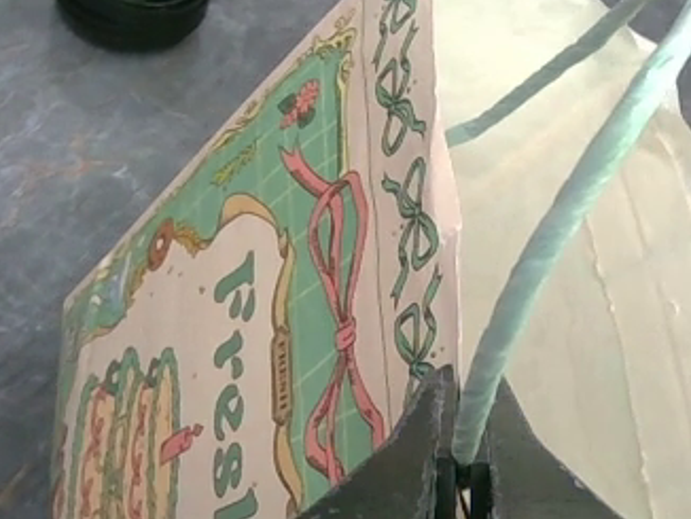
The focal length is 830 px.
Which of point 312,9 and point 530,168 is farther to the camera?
point 312,9

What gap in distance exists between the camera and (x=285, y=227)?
0.744 ft

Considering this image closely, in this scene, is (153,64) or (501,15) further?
(153,64)

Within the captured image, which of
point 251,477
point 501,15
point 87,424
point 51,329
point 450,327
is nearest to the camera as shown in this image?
point 450,327

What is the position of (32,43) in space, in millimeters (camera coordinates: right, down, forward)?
(-179, -125, 516)

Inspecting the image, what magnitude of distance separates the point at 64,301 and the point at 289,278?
0.258 m

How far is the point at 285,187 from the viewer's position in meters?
0.233

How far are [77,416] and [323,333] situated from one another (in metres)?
0.199

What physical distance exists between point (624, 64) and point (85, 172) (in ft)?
1.051

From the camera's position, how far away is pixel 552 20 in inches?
9.81

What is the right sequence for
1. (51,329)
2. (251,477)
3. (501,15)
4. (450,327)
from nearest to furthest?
1. (450,327)
2. (251,477)
3. (501,15)
4. (51,329)

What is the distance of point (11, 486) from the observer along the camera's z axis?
39.3cm

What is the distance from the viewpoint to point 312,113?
230 mm

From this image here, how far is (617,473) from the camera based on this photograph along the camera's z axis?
0.823 ft

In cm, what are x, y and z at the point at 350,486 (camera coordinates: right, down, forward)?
(0.1, 2.5, 9.3)

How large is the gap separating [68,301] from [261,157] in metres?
0.199

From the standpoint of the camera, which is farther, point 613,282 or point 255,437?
point 613,282

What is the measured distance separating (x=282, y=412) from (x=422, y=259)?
6.0cm

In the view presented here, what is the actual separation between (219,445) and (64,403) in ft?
0.571

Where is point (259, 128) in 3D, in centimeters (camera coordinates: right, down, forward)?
(-2.5, -4.0, 26.0)

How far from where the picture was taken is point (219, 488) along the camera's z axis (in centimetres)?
22.5

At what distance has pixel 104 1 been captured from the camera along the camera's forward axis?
1.603ft

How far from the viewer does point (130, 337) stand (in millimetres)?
317
